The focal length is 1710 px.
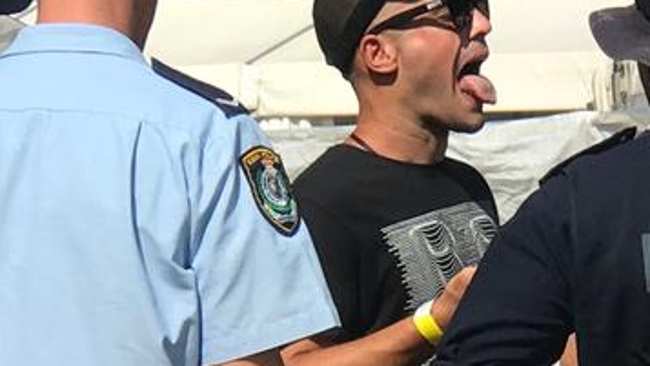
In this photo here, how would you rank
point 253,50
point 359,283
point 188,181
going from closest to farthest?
point 188,181 → point 359,283 → point 253,50

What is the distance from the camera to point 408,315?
3.41 m

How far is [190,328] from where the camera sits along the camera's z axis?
254 centimetres

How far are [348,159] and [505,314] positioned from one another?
32.9 inches

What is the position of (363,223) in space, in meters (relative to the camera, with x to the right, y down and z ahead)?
(0.08, 0.08, 3.43)

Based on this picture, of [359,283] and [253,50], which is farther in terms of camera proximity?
[253,50]

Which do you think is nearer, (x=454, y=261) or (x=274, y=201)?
(x=274, y=201)

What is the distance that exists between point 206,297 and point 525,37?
11.7 metres

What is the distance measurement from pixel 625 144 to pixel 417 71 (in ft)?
2.95

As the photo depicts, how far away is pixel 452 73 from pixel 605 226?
1026 millimetres

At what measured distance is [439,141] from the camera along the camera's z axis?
3.70 metres

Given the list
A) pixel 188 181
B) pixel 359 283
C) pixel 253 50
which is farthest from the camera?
pixel 253 50

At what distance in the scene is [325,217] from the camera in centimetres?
342

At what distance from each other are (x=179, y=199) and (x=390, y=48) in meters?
1.30

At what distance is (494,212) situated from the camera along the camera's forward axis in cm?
374

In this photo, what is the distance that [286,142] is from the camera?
443 inches

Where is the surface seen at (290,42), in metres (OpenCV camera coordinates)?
(-0.29, -1.19, 14.48)

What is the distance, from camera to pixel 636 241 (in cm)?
273

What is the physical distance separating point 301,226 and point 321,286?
96 millimetres

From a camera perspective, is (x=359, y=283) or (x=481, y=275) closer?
(x=481, y=275)

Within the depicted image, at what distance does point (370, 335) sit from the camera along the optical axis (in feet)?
10.5

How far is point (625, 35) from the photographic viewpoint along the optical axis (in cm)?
296

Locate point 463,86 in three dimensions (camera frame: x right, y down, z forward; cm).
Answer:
(30, -21, 370)
